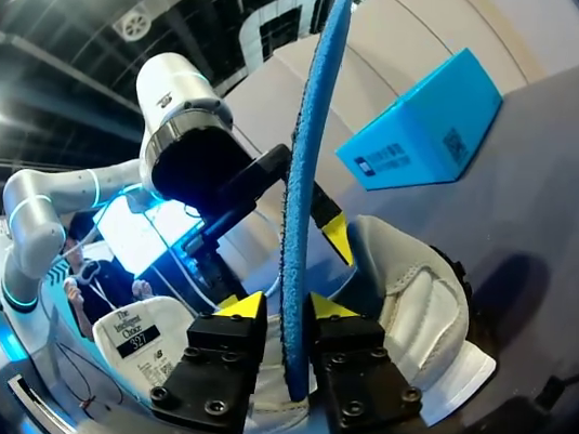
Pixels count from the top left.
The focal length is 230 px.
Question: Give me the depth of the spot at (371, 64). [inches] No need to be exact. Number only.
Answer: 69

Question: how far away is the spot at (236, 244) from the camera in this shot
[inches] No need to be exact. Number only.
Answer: 80

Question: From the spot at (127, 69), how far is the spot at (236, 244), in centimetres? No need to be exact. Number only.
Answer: 431

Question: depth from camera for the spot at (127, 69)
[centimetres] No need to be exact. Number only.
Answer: 296

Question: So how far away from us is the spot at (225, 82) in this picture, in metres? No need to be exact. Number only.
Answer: 4.97

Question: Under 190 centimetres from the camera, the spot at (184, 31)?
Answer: No.

